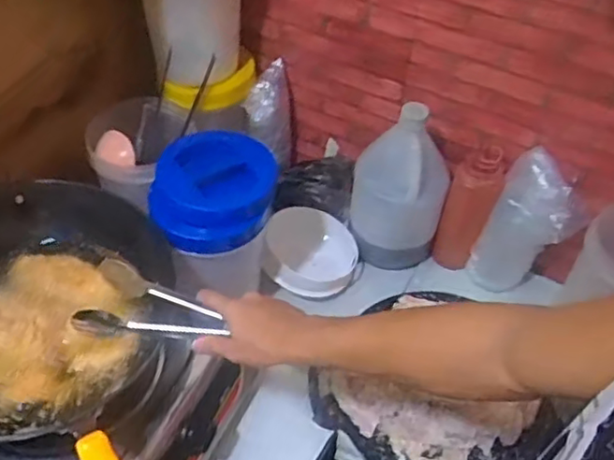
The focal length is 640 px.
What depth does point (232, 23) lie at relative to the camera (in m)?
0.993

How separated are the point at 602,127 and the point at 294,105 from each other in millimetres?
503

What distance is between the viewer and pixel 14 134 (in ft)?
3.442

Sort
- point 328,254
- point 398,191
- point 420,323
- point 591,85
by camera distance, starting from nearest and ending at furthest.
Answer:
point 420,323 → point 591,85 → point 398,191 → point 328,254

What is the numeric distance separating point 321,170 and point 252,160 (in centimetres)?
24.5

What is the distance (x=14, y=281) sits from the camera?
2.768ft

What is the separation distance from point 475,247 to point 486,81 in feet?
0.808

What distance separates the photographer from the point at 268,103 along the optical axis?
1.038 meters

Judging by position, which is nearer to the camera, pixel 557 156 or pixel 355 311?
pixel 557 156

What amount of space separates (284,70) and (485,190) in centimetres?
38.4

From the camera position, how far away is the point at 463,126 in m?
0.941

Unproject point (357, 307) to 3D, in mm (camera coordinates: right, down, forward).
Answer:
(79, 121, 1010)

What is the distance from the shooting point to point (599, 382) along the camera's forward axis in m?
0.428

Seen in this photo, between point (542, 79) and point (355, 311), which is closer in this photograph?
point (542, 79)

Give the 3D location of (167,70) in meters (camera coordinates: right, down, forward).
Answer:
(-0.222, -0.254, 1.021)

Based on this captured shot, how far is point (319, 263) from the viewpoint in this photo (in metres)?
1.035

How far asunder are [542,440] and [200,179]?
578 mm

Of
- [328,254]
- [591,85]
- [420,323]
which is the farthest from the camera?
[328,254]

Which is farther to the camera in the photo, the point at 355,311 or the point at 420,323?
the point at 355,311

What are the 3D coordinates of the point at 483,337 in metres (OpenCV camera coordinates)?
(0.144, 0.087, 0.524)

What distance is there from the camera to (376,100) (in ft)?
3.299

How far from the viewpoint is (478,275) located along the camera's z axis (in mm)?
1014

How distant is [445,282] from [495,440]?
26.4cm
